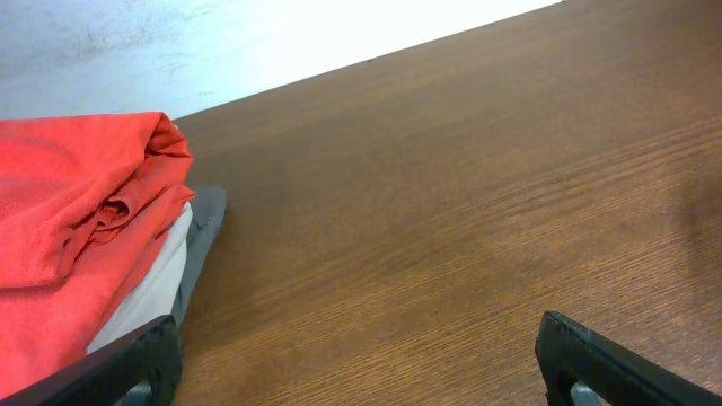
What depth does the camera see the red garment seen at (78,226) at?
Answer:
0.205 m
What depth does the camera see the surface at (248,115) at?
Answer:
0.530 m
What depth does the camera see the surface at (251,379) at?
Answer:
0.240 m
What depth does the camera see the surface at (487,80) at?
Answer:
0.488 m
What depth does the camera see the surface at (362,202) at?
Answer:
0.351 m
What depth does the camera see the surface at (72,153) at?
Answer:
0.235 m
